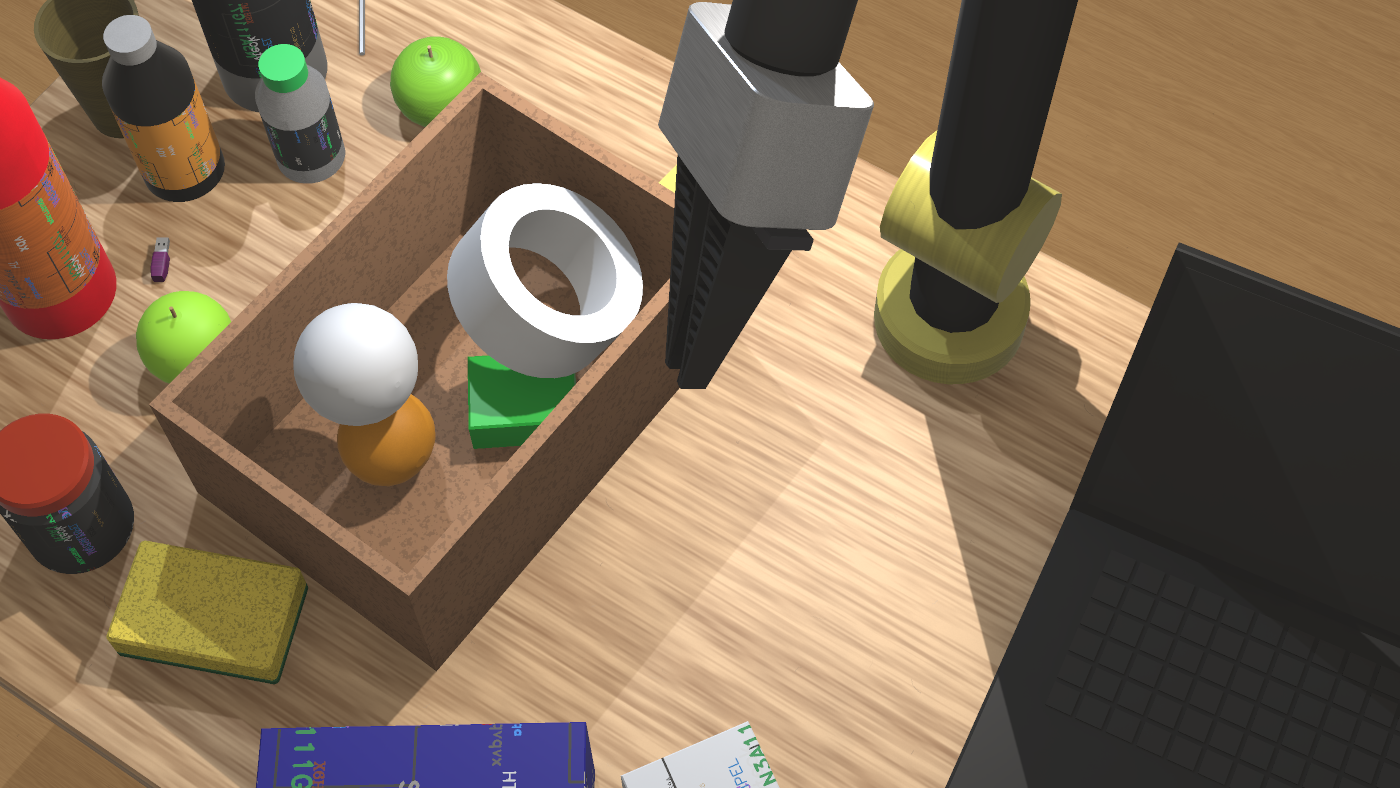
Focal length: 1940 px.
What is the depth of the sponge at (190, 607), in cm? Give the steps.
Real size ≈ 10.7 cm
Endpoints: (121, 595), (295, 627)
Apparent size = √((295 - 121)² + (627 - 595)²) = 177 px
Depth = focal length × real size / apparent size = 1940 × 10.7 / 177 = 117.3 cm
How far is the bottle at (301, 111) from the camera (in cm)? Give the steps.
Real size ≈ 4.7 cm
Endpoints: (263, 124), (331, 102)
Apparent size = √((331 - 263)² + (124 - 102)²) = 71 px
Depth = focal length × real size / apparent size = 1940 × 4.7 / 71 = 128.4 cm
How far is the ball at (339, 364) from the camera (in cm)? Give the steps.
Real size ≈ 7.2 cm
Endpoints: (293, 364), (417, 364)
Apparent size = 417 - 293 = 124 px
Depth = focal length × real size / apparent size = 1940 × 7.2 / 124 = 112.6 cm
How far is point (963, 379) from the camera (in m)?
1.258
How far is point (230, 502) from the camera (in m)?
1.191
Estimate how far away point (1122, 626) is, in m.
1.173
